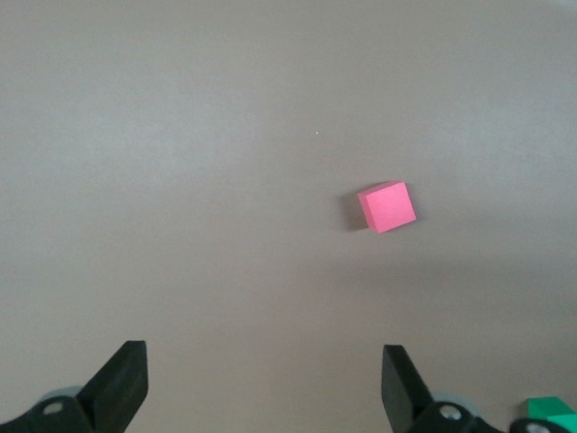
Give the 3D distance separating the point at [314, 70] and the point at [111, 424]. [centimetres] Just the number. -> 57.2
How far into the scene is the point at [461, 57], counting from the camera, in centimetres? Just the number. -> 61.1
camera to the point at [111, 424] longer than camera to the point at [313, 74]? Reply YES or NO. -> NO
how far away is the point at [303, 14] from the point at [274, 349]
[centimetres] Just the number. -> 52.9
What's the camera depth reading for the point at [314, 70], in centimetres? Just the number. -> 61.0
Could you work out the distance between the point at [313, 74] and the point at [461, 57], in centimetres? Just the number. -> 23.1
